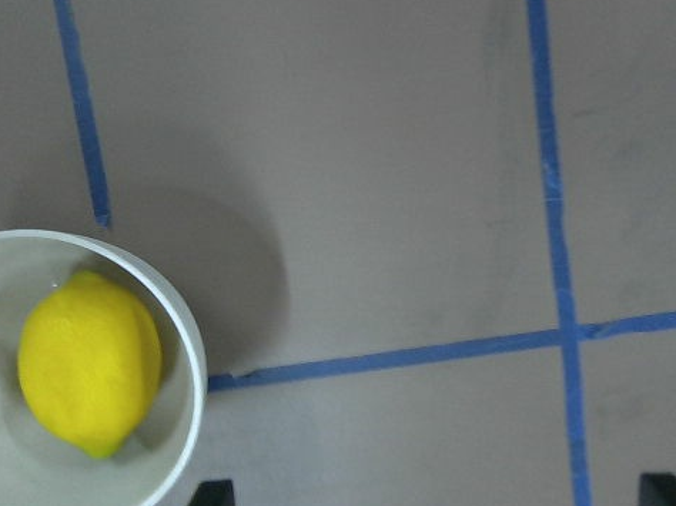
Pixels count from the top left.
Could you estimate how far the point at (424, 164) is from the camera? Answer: 354 millimeters.
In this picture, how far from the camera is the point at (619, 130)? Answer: 343 millimeters.
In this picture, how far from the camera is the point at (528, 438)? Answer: 375 millimeters.
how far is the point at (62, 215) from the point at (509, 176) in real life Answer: 246 millimeters.
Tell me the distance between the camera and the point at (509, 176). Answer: 352 millimeters.
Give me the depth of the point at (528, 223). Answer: 355 millimeters.
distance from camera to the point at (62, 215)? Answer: 376 millimeters.
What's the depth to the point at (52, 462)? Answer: 371 millimeters.
